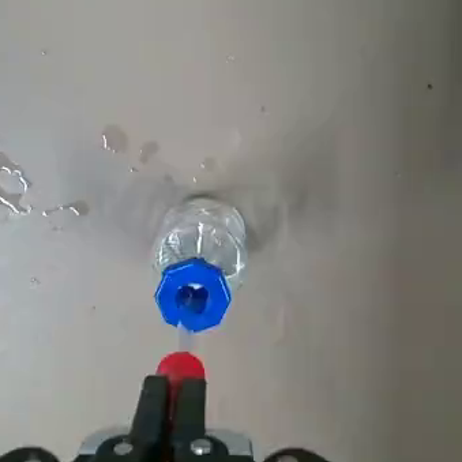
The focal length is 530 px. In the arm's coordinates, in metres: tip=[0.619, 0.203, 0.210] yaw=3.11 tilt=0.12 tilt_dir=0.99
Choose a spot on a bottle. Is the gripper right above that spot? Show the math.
Bottle: at (199, 250)
Spot straight below the gripper: (201, 289)
Error right in the image: about -0.001 m
Error up in the image: about 0.013 m
Image right, in the arm's axes = (cos(yaw), sin(yaw)) = (cos(3.11), sin(3.11)) = (-1.000, 0.032)
Image up, in the arm's axes = (-sin(yaw), cos(yaw)) = (-0.032, -1.000)
Move = error right * image right + error up * image up = -0.001 * (-1.000, 0.032) + 0.013 * (-0.032, -1.000) = (0.001, -0.013) m
Goal = tip + move = (0.619, 0.203) + (0.001, -0.013) = (0.620, 0.190) m
Distance to move = sqrt(0.001^2 + (-0.013)^2) = 0.013 m
Lined up (within 0.02 m)? 0.013 < 0.02, so yes
